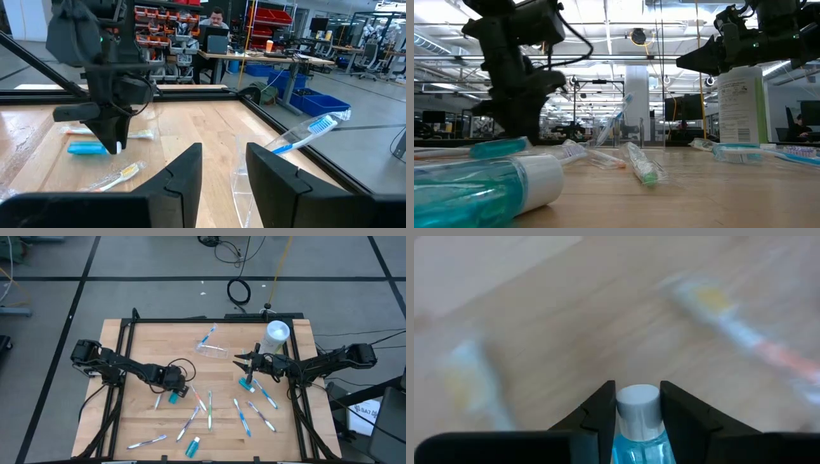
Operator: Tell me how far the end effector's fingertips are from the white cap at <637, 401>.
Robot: 1.6 cm
